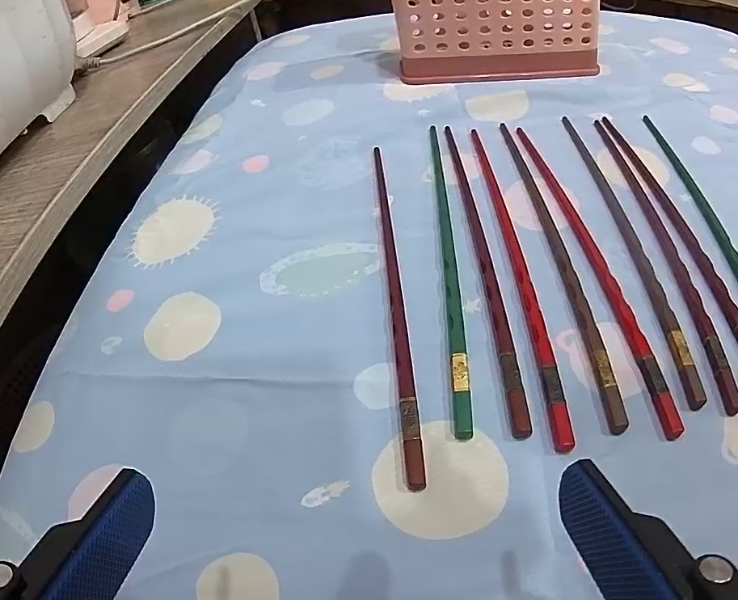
Which is nearer to the camera, would you say: pixel <733, 303> or the wooden counter seen at <28, 251>?
[A] the wooden counter seen at <28, 251>
[B] pixel <733, 303>
=> B
Which is nearer to the camera, would you say: the pink perforated utensil holder seen at <493, 9> or the blue patterned tablecloth seen at <230, 281>?
[A] the pink perforated utensil holder
[B] the blue patterned tablecloth
=> B
Which is nearer to the camera, would you say: pixel <198, 221> or pixel <342, 357>?
[A] pixel <198, 221>
[B] pixel <342, 357>
=> B
Which is nearer to the camera, would you say: pixel <229, 343> or pixel <432, 539>?
[A] pixel <432, 539>
[B] pixel <229, 343>
=> A
Give an estimate of the distance between the wooden counter seen at <28, 251> and the pink perforated utensil holder seen at <493, 9>.
[A] 0.210 m
[B] 0.384 m
=> B
How far back from the lens is pixel <684, 327>?
[A] 0.210 m
[B] 0.129 m
=> A
